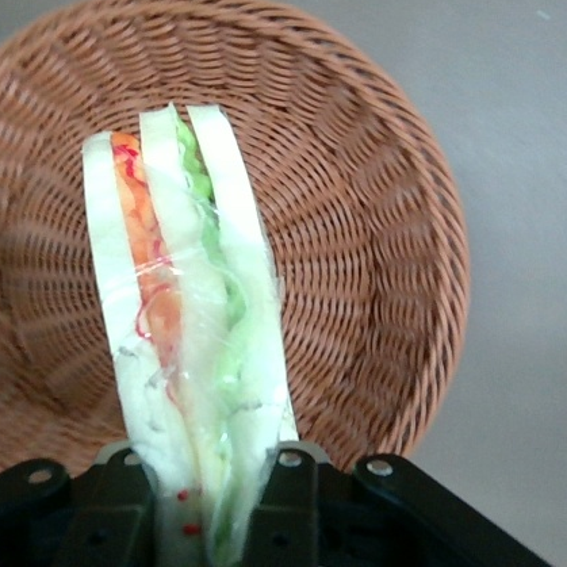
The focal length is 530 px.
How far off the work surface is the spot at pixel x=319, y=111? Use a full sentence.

Measured up from the work surface, the spot at pixel x=319, y=111 is at 2.7 cm.

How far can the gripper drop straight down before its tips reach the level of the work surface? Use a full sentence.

The tool tip's height over the work surface is 15.7 cm.

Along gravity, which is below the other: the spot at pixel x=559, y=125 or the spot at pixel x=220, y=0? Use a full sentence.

The one that's lower is the spot at pixel x=559, y=125.

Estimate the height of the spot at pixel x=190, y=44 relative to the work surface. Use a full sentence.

Measured up from the work surface, the spot at pixel x=190, y=44 is at 3.9 cm.

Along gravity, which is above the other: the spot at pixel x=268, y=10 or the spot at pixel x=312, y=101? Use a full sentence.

Of the spot at pixel x=268, y=10 and the spot at pixel x=312, y=101, the spot at pixel x=268, y=10 is higher.

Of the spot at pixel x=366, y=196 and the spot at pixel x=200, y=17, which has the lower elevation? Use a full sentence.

Of the spot at pixel x=366, y=196 and the spot at pixel x=200, y=17, the spot at pixel x=366, y=196 is lower.

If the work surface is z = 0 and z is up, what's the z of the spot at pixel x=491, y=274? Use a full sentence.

Relative to the work surface, the height of the spot at pixel x=491, y=274 is 0.0 cm.

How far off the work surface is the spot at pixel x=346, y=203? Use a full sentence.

Measured up from the work surface, the spot at pixel x=346, y=203 is at 1.6 cm.

